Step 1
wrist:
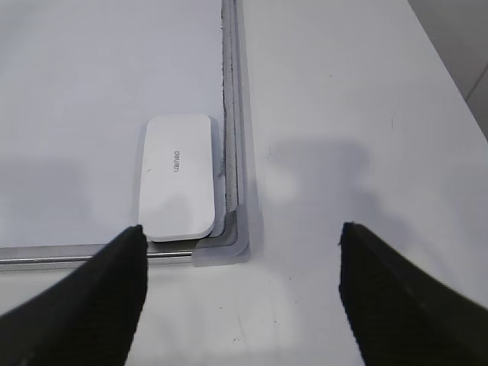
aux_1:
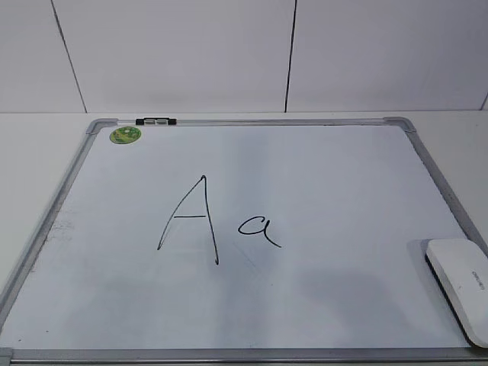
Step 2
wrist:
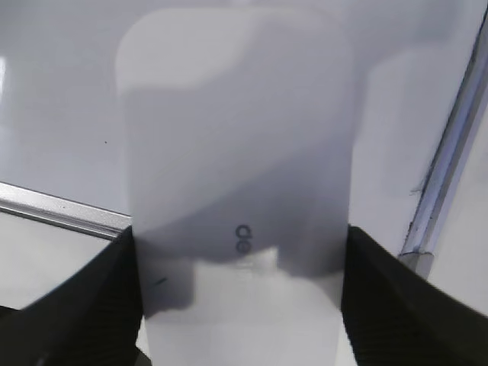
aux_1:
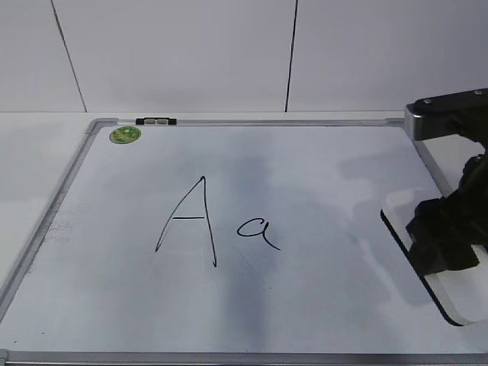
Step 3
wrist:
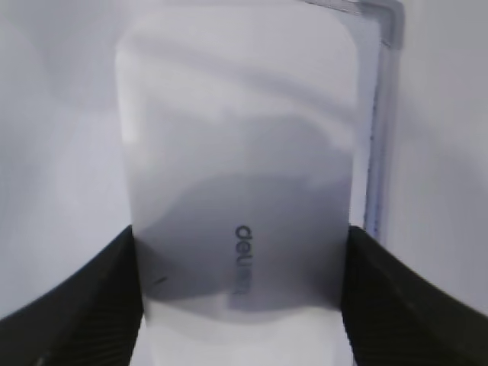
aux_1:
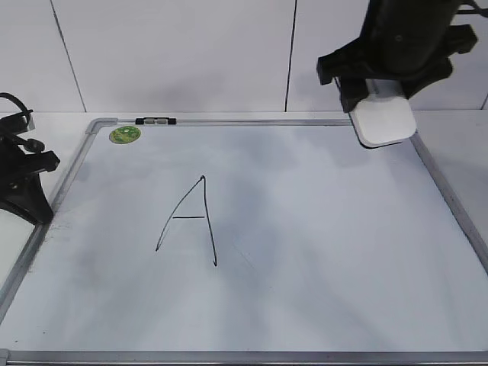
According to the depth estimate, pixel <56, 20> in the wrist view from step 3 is 30.8 centimetres from the camera.
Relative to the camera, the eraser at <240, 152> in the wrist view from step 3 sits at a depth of 9.8 centimetres.
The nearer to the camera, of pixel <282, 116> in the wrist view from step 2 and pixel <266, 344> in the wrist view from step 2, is pixel <282, 116> in the wrist view from step 2.
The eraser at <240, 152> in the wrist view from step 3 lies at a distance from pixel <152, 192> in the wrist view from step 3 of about 2.6 centimetres.
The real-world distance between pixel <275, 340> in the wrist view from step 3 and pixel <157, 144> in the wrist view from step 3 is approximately 7.0 centimetres.
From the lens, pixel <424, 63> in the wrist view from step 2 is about 23.1 centimetres away.
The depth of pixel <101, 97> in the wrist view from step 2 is 23.6 centimetres.
